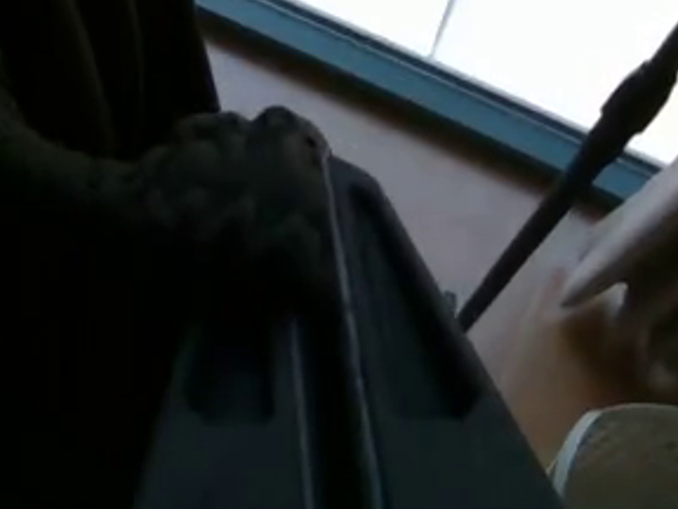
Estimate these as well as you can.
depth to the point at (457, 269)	1.33m.
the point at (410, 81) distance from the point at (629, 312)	0.57m.
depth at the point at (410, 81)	1.49m.
